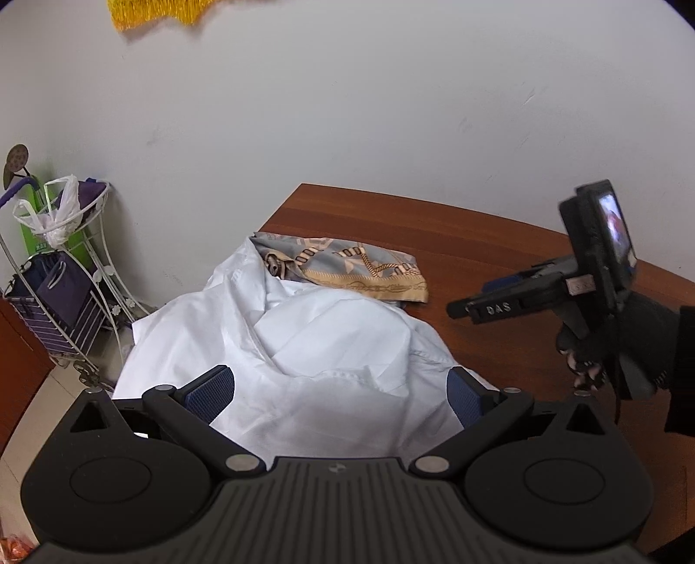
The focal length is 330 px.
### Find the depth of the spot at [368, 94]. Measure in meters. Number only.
0.550

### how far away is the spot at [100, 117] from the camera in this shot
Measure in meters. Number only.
0.696

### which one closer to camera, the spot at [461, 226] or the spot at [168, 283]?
spot at [461, 226]

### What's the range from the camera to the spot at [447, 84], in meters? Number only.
0.491

